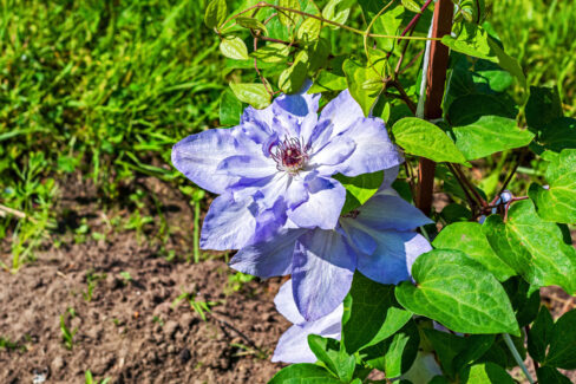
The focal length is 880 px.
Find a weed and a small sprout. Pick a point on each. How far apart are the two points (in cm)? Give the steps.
Weed: pixel (196, 304), depth ~ 97.7 cm
Small sprout: pixel (67, 331), depth ~ 93.8 cm
Gap in the image plane ~ 13.5 cm
Depth gap = 97.7 - 93.8 = 3.9 cm
Straight-line distance = sqrt(gap in the image plane**2 + depth gap**2) = sqrt(13.5**2 + 3.9**2) = 14.1 cm
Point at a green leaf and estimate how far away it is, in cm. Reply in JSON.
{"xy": [457, 294], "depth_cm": 55.4}
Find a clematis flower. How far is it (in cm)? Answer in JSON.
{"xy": [281, 167], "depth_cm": 56.0}
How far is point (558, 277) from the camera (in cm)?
56.0
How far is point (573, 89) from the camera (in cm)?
122.5
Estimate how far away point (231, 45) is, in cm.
56.3
